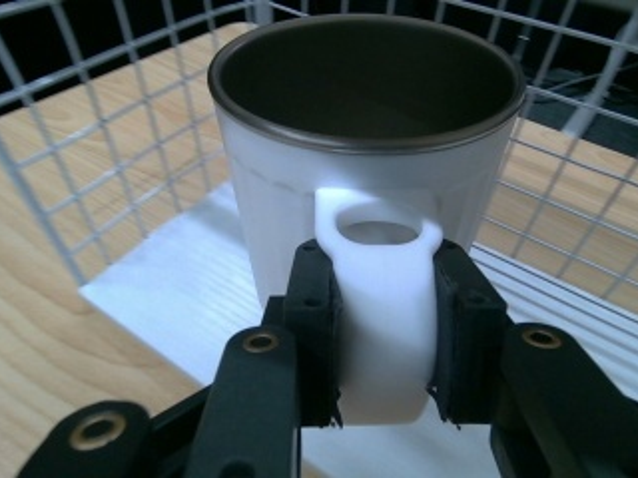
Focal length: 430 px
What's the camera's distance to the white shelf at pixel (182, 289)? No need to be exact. Approximately 23cm
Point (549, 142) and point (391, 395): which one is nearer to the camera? Point (391, 395)
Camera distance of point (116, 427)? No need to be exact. Approximately 6cm
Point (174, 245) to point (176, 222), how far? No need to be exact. Approximately 2cm
